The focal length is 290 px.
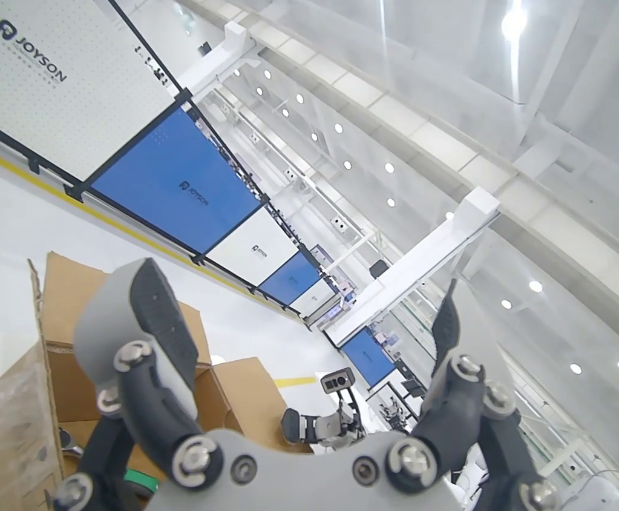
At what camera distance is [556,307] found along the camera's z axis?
5.39 meters

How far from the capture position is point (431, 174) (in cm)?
577.7

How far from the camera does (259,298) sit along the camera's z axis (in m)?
4.66

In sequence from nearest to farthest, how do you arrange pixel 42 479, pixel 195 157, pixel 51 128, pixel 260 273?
pixel 42 479 < pixel 51 128 < pixel 195 157 < pixel 260 273

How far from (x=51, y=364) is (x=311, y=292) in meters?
5.44

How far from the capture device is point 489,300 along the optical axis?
21.710 feet

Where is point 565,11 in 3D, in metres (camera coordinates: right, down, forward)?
(2.991, -2.863, 3.108)

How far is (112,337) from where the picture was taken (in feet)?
0.25

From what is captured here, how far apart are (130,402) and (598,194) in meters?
6.12

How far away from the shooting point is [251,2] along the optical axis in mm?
6929

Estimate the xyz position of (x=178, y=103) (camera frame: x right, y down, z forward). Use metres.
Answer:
(-0.994, -1.157, 2.173)

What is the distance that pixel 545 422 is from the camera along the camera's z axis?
594.0cm

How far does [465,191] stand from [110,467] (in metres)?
6.23

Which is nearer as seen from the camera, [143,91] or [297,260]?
[143,91]

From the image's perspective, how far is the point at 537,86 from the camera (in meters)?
3.91

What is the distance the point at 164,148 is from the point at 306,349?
3.71 m

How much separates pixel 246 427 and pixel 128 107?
2.33 meters

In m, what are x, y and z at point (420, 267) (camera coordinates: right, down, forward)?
(2.301, 0.249, 6.010)

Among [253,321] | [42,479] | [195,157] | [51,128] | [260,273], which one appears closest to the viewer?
[42,479]

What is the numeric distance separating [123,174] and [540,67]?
203.92 inches

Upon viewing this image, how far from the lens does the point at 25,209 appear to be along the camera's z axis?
1560mm

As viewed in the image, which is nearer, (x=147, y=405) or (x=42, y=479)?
(x=147, y=405)

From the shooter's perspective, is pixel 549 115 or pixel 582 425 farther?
pixel 582 425
